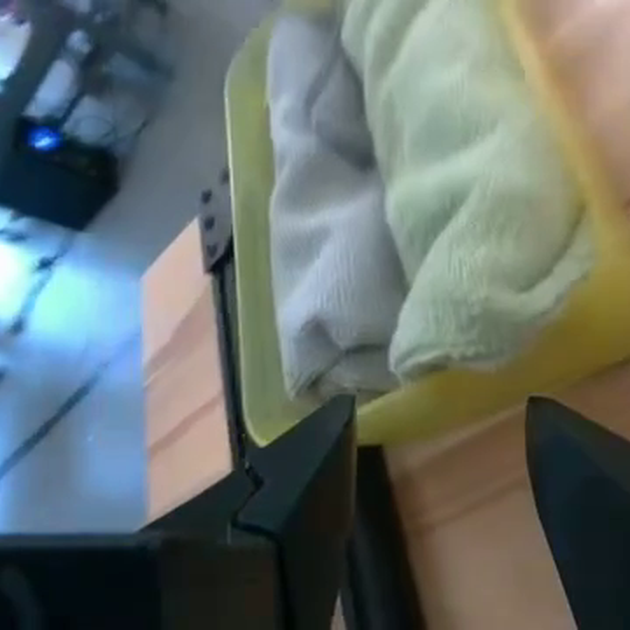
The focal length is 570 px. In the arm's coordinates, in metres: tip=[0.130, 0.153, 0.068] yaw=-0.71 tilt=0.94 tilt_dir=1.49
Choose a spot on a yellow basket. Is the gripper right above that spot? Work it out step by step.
Yellow basket: at (608, 324)
Where the gripper would land: (603, 460)
Gap right in the image ≈ 0.016 m
Gap up in the image ≈ 0.032 m
Image right, in the arm's axes = (cos(yaw), sin(yaw)) = (cos(-0.71), sin(-0.71)) = (0.758, -0.652)
Image up, in the arm's axes = (-sin(yaw), cos(yaw)) = (0.652, 0.758)
Move = gap right × image right + gap up × image up = 0.016 × (0.758, -0.652) + 0.032 × (0.652, 0.758) = (0.033, 0.014) m
Target = tip + move = (0.130, 0.153) + (0.033, 0.014) = (0.163, 0.167) m
Length of the move = √(0.033² + 0.014²) = 0.036 m
Lined up (within 0.02 m)? 0.036 ≥ 0.02, so no
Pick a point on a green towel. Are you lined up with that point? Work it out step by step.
Green towel: at (492, 237)
Where the gripper would land: (603, 460)
Gap right in the image ≈ 0.006 m (as if seen from straight overhead; perspective puts the point's pixel left of the landing spot)
Gap up in the image ≈ 0.044 m
Image right, in the arm's axes = (cos(yaw), sin(yaw)) = (cos(-0.71), sin(-0.71)) = (0.758, -0.652)
Image up, in the arm's axes = (-sin(yaw), cos(yaw)) = (0.652, 0.758)
Move = gap right × image right + gap up × image up = 0.006 × (0.758, -0.652) + 0.044 × (0.652, 0.758) = (0.033, 0.029) m
Target = tip + move = (0.130, 0.153) + (0.033, 0.029) = (0.163, 0.182) m
Length of the move = √(0.033² + 0.029²) = 0.044 m
Lined up (within 0.02 m)? 0.044 ≥ 0.02, so no
